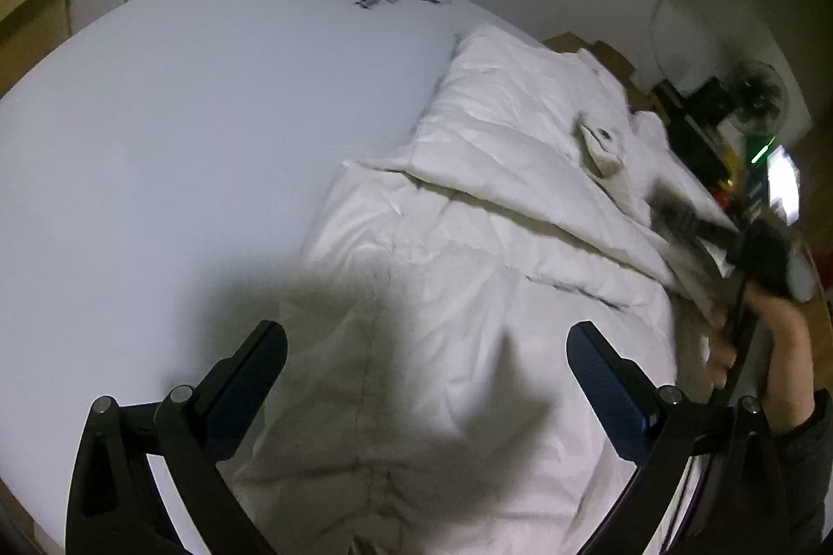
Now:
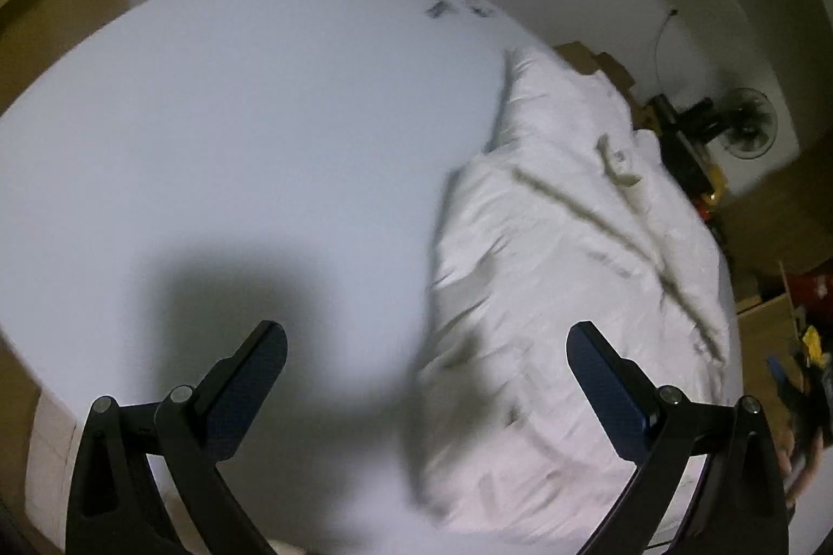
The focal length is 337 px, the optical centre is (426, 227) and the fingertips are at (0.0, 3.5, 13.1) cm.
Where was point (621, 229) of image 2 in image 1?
[602, 243]
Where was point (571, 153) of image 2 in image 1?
[526, 141]
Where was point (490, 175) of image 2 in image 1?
[364, 184]
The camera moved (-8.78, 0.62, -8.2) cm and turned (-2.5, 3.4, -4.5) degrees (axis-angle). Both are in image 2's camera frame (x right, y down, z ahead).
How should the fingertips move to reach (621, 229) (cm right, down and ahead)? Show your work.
Same point in image 1: (602, 243)
Lens distortion: too large to triangulate
Estimated depth ≈ 30.6 cm
Right of the camera ≈ 20.1 cm
Down from the camera ≈ 0.2 cm
From the fingertips = (right, down, depth) - fingertips = (20.1, 0.2, 30.6) - (0.0, 3.5, 13.1) = (20.1, -3.3, 17.5) cm
Between the fingers? no
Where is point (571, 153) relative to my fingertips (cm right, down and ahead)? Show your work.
Same point in image 1: (526, 141)
Lens distortion: too large to triangulate
Estimated depth ≈ 31.5 cm
Right of the camera ≈ 14.8 cm
Down from the camera ≈ -7.5 cm
From the fingertips = (right, down, depth) - fingertips = (14.8, -7.5, 31.5) - (0.0, 3.5, 13.1) = (14.8, -11.0, 18.4) cm
Between the fingers? no
